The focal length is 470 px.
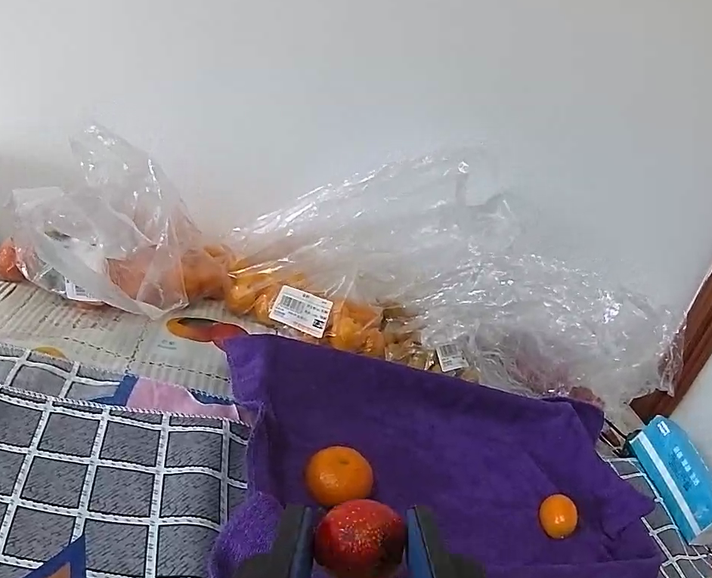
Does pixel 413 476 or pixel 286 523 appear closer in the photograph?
pixel 286 523

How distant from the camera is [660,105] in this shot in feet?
1.666

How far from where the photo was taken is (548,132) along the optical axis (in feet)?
1.683

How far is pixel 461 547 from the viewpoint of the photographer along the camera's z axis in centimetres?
26.9

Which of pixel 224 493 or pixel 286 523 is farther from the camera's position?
pixel 224 493

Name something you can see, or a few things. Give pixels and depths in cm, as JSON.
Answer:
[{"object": "red apple", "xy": [359, 541], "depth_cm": 10.0}, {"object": "purple towel", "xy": [441, 420], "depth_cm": 39.7}, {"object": "mandarin", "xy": [338, 475], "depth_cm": 25.5}]

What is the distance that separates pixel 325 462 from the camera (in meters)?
0.261

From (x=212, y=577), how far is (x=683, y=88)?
2.487 feet

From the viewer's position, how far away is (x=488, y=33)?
45.7 cm

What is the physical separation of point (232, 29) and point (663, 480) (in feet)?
2.215

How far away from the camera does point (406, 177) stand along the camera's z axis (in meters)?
0.434

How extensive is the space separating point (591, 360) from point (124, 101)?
574mm

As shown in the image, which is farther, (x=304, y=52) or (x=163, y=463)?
(x=304, y=52)

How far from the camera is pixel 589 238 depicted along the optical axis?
22.76 inches

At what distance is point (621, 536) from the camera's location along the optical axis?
1.027ft

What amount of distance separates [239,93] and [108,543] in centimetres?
42.7

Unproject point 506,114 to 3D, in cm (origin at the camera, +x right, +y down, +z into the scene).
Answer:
(17.0, -21.2, 49.9)

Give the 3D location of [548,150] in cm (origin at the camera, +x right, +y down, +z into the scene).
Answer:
(23.0, -18.0, 52.2)
